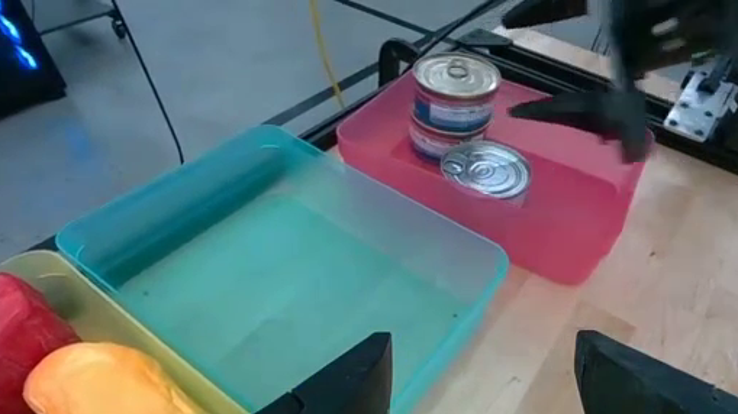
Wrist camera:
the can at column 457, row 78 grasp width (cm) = 7.6
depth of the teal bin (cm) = 39.2
